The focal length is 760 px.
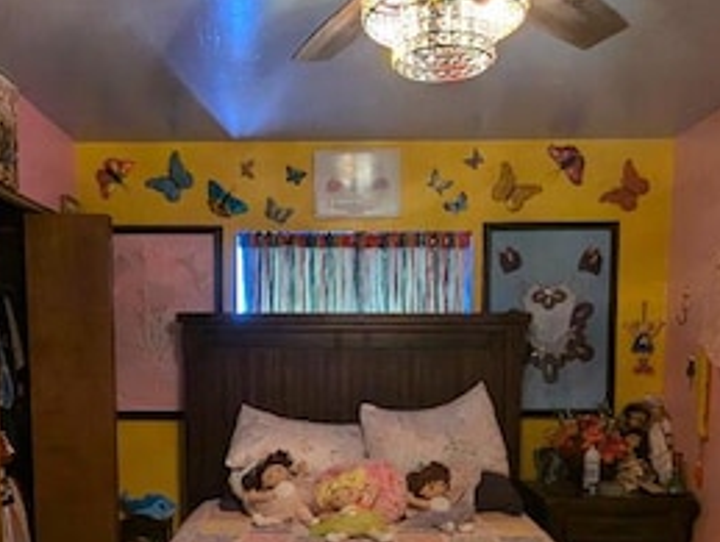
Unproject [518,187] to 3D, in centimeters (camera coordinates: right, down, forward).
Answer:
(72, -35, 375)

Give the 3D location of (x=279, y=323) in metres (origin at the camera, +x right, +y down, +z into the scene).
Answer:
(-0.38, 0.26, 3.48)

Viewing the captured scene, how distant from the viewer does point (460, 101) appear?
3.23 metres

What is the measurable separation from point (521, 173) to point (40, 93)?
212 cm

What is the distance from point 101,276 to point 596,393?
2356 millimetres

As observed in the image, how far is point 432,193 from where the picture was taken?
12.3 ft

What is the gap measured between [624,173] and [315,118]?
1493mm

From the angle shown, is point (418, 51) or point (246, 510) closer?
point (418, 51)

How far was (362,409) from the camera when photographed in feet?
10.9

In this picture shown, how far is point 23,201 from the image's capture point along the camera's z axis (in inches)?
115

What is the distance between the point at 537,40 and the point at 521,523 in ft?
5.65

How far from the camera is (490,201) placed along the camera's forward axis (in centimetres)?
374

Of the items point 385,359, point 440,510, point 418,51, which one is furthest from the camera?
point 385,359

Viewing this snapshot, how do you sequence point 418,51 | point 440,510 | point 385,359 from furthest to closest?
point 385,359
point 440,510
point 418,51

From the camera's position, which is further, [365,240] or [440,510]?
[365,240]

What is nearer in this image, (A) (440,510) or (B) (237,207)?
(A) (440,510)

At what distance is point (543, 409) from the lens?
12.0 ft

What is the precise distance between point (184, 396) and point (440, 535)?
1.43 metres

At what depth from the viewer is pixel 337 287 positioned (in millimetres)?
3683

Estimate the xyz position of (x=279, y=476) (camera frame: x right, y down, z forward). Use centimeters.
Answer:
(-33, 83, 293)

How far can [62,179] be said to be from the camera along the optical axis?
3.57 meters

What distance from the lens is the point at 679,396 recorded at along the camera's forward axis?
139 inches

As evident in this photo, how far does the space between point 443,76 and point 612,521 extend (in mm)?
2262
